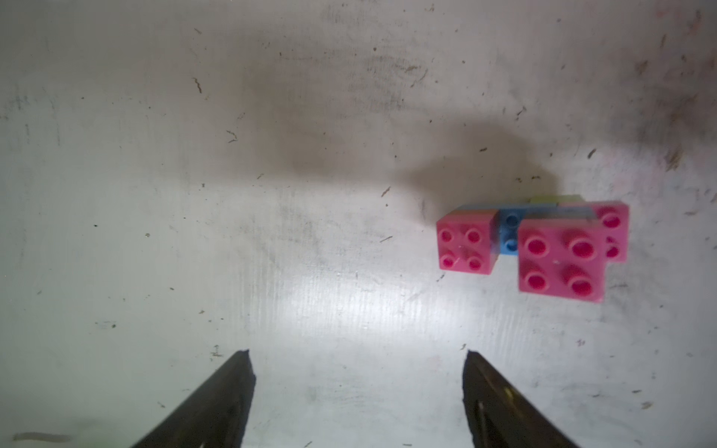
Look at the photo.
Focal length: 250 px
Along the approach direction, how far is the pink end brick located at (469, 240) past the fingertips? 6.9 cm
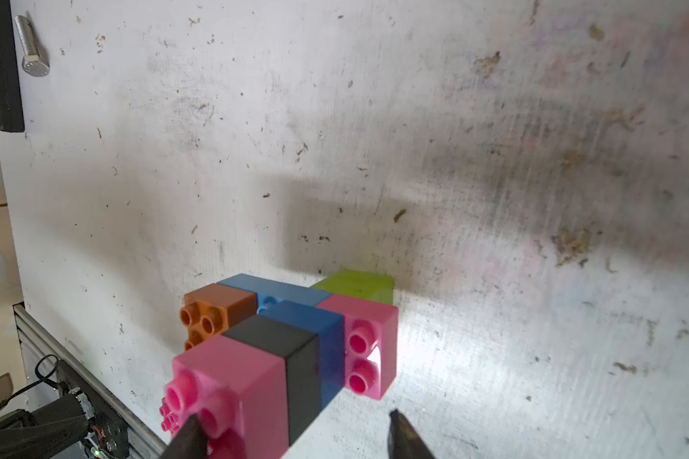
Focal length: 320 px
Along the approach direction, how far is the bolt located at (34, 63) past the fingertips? 32.6 cm
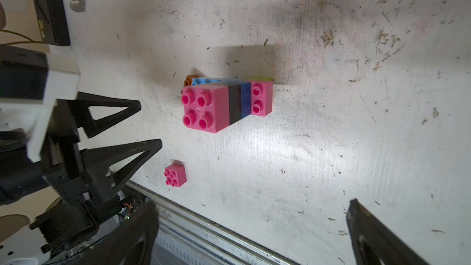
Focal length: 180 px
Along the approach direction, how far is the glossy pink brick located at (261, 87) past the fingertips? 10.8 cm
